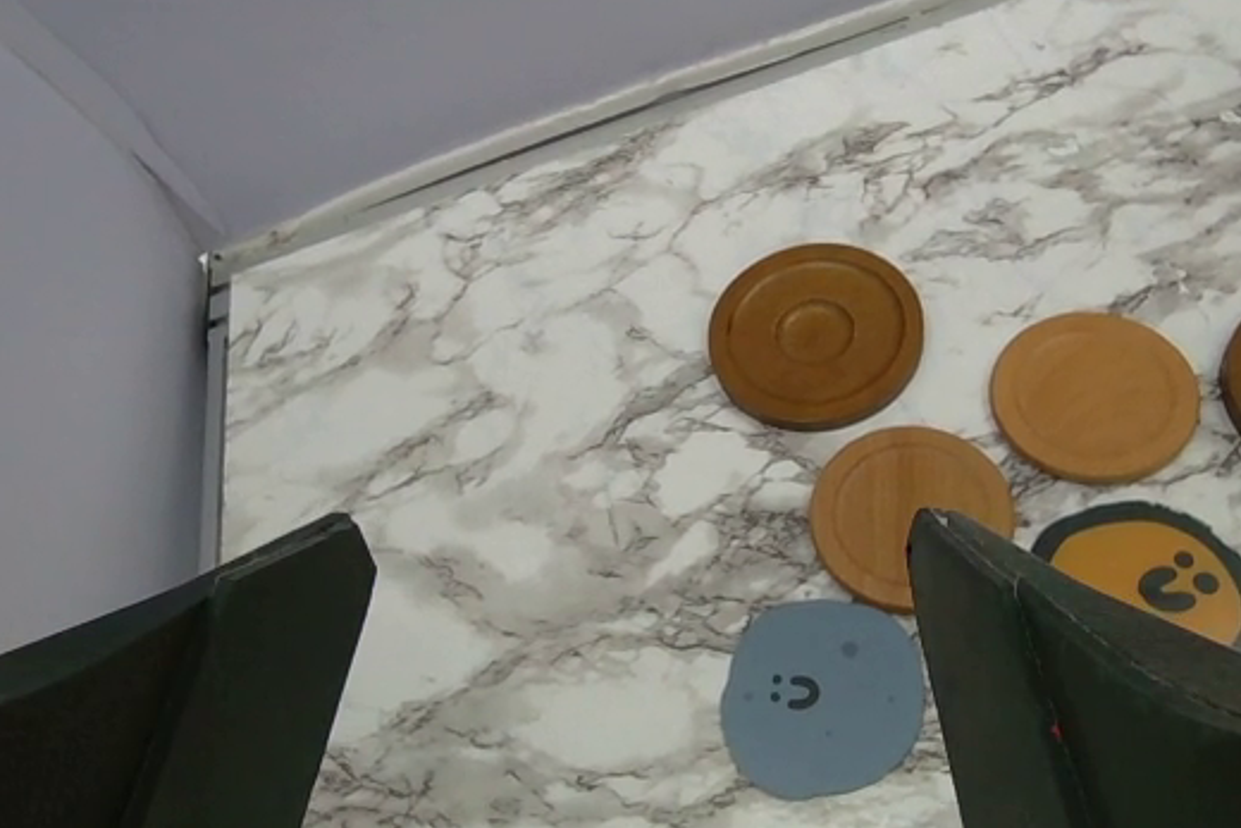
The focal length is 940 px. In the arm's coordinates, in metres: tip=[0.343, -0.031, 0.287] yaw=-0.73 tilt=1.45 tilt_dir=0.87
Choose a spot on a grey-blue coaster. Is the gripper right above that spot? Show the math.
Grey-blue coaster: at (822, 695)
Going straight down, the gripper lands at: (813, 822)
Offset right in the picture ≈ 0.008 m
Offset up in the picture ≈ 0.050 m
Picture right, in the arm's axes = (cos(yaw), sin(yaw)) = (cos(-0.73), sin(-0.73)) = (0.745, -0.667)
Picture up, in the arm's axes = (-sin(yaw), cos(yaw)) = (0.667, 0.745)
Move = offset right × picture right + offset up × picture up = 0.008 × (0.745, -0.667) + 0.050 × (0.667, 0.745) = (0.039, 0.032) m
Goal = tip + move = (0.343, -0.031) + (0.039, 0.032) = (0.382, 0.001) m
Distance to move = √(0.039² + 0.032²) = 0.050 m
Lined up (within 0.02 m)? 0.050 ≥ 0.02, so no
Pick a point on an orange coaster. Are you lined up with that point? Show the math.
Orange coaster: at (1151, 578)
Going straight down, the gripper lands at: (813, 822)
Offset right in the picture ≈ 0.149 m
Offset up in the picture ≈ 0.088 m
Picture right, in the arm's axes = (cos(yaw), sin(yaw)) = (cos(-0.73), sin(-0.73)) = (0.745, -0.667)
Picture up, in the arm's axes = (-sin(yaw), cos(yaw)) = (0.667, 0.745)
Move = offset right × picture right + offset up × picture up = 0.149 × (0.745, -0.667) + 0.088 × (0.667, 0.745) = (0.170, -0.034) m
Goal = tip + move = (0.343, -0.031) + (0.170, -0.034) = (0.513, -0.065) m
Distance to move = √(0.170² + (-0.034)²) = 0.173 m
Lined up (within 0.02 m)? 0.173 ≥ 0.02, so no
